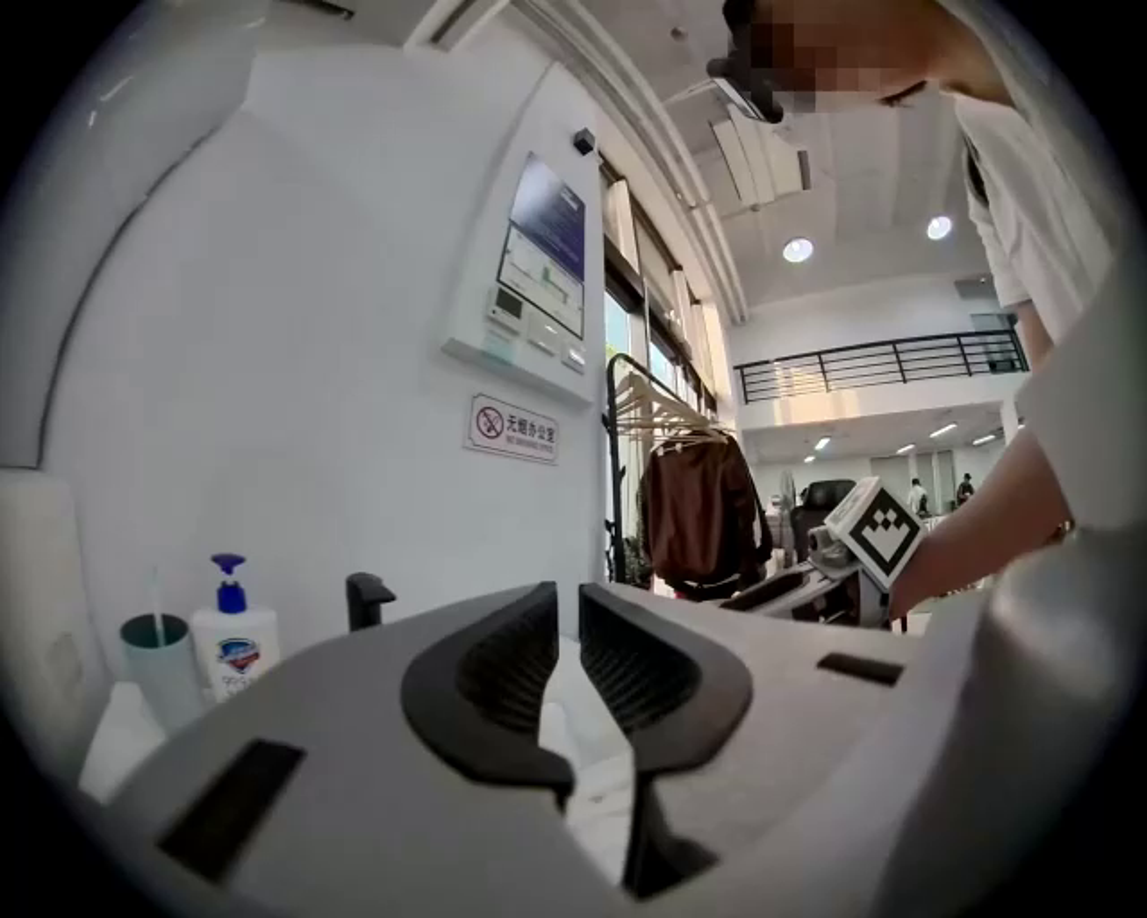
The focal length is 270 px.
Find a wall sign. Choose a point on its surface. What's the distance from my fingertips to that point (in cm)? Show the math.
Where the fingertips would meet: at (588, 577), depth: about 11.0 cm
Wall sign: at (504, 429), depth: about 55.5 cm
Forward = object depth - fingertip depth = 55.5 - 11.0 = 44.5 cm
Right of the fingertips: about -14.6 cm
Down from the fingertips: about -10.3 cm
Total distance = sqrt(forward^2 + right^2 + down^2) = sqrt(44.5^2 + (-14.6)^2 + (-10.3)^2) = 48.0 cm
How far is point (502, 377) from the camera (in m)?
0.558
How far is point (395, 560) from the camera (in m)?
0.356
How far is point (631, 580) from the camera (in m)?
0.710
